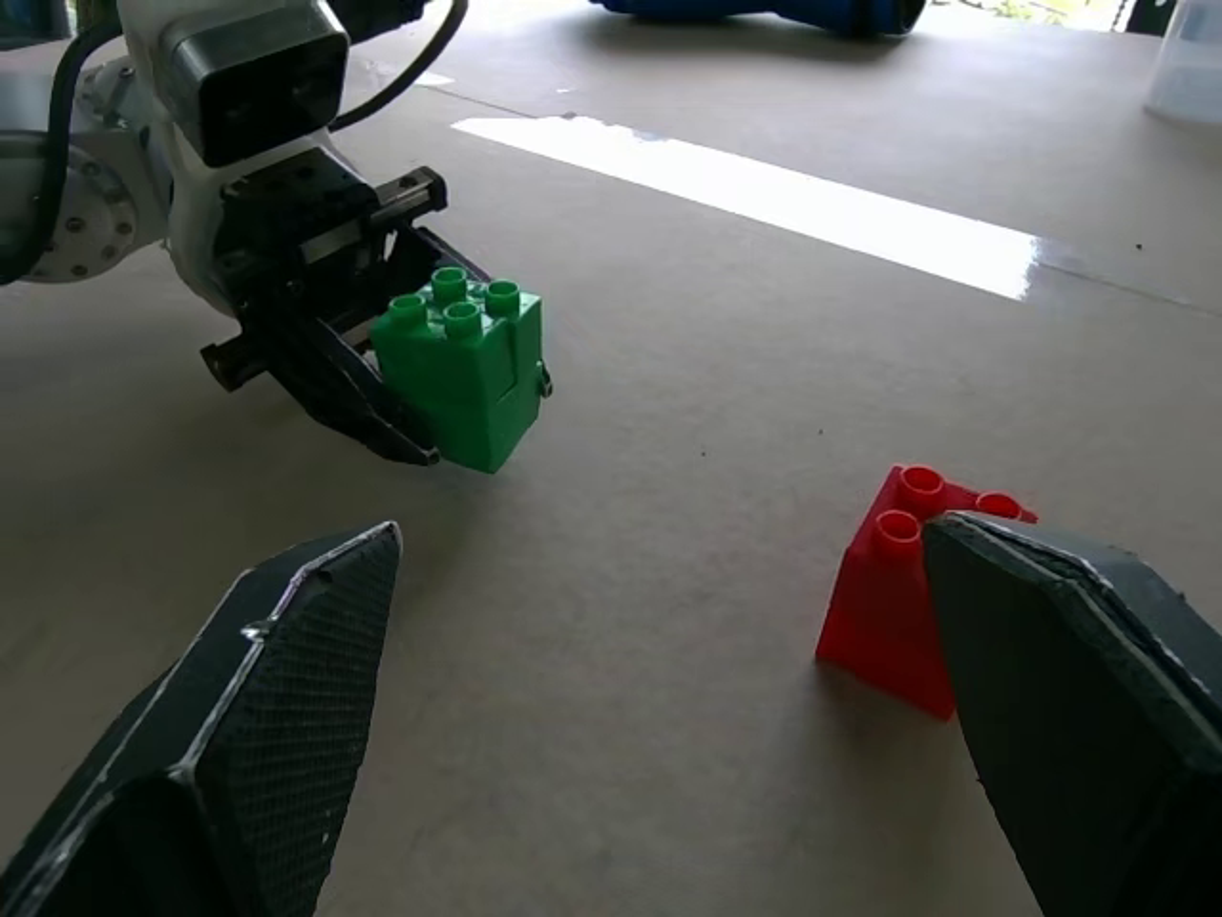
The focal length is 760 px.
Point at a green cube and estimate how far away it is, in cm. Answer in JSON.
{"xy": [461, 342], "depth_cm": 18.4}
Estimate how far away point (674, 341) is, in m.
0.269
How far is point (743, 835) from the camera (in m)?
0.144
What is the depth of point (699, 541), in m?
0.200
